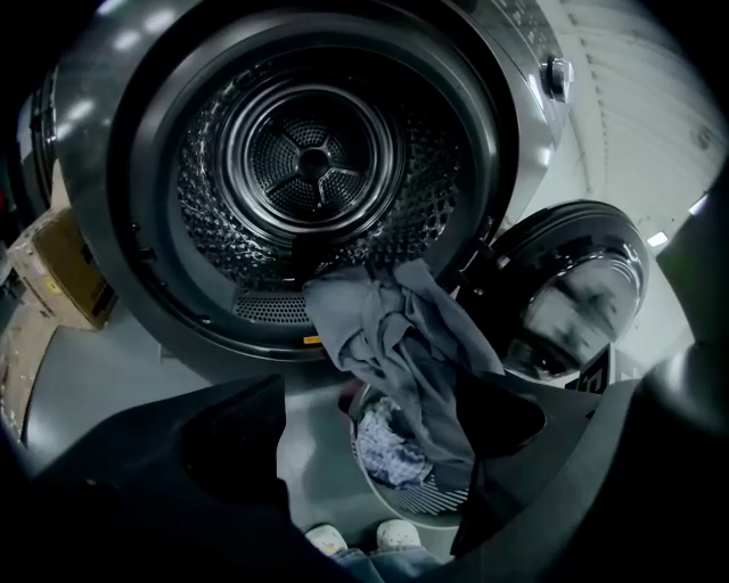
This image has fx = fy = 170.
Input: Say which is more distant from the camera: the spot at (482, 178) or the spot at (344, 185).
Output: The spot at (344, 185)
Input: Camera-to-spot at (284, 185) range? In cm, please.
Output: Approximately 46.2 cm
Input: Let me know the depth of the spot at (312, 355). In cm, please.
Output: Approximately 30.3 cm
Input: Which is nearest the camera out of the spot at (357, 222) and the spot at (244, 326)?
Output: The spot at (244, 326)
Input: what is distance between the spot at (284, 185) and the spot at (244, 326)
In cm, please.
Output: Approximately 46.5 cm
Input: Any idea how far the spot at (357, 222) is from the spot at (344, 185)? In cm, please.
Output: Approximately 14.1 cm
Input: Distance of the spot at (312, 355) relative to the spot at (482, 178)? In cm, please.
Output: Approximately 37.9 cm
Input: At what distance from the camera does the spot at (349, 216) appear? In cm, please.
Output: Approximately 60.3 cm
